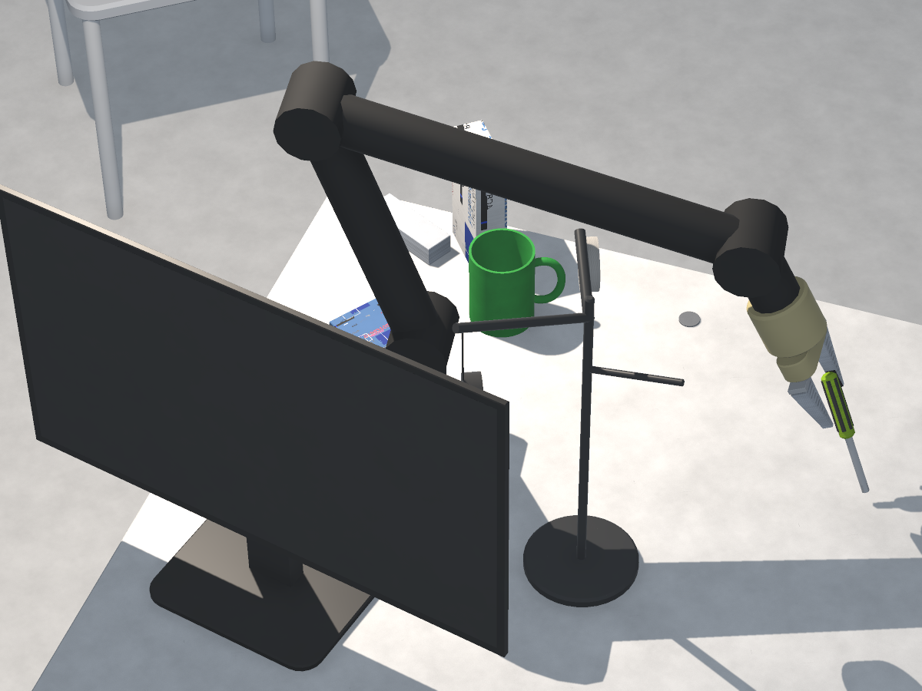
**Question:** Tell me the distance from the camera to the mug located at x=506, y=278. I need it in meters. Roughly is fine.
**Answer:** 3.3m

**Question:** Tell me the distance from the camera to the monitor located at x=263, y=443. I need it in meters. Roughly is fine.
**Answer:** 3.0m

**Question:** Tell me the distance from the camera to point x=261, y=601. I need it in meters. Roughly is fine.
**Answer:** 3.1m

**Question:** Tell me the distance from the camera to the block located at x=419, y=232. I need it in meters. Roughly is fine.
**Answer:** 3.5m

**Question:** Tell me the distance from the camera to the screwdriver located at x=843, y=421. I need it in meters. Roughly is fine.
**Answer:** 3.2m

